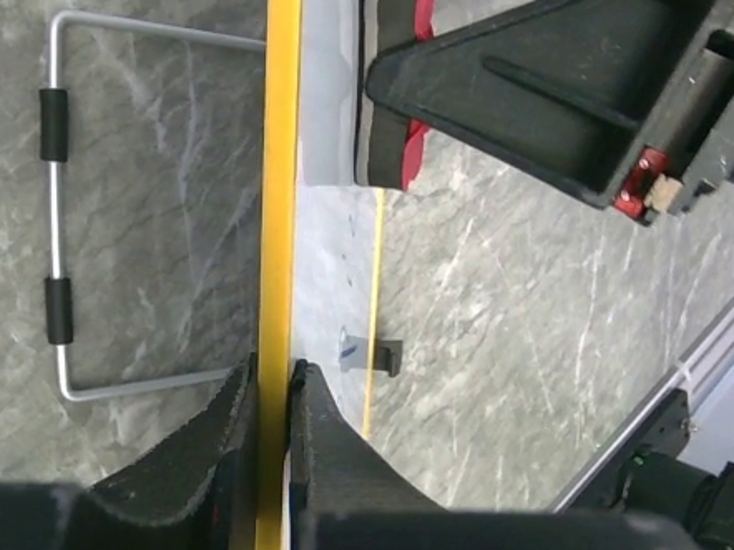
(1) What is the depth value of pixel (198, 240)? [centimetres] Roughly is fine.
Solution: About 29 centimetres from the camera.
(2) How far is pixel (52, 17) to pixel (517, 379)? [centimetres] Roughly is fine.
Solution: approx 37 centimetres
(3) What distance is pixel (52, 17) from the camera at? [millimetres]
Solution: Close to 233 millimetres.
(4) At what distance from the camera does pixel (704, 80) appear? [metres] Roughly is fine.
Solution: I'd estimate 0.19 metres.
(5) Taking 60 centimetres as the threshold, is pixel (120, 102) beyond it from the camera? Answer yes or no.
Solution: no
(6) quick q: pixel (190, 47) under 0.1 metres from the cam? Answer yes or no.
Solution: no
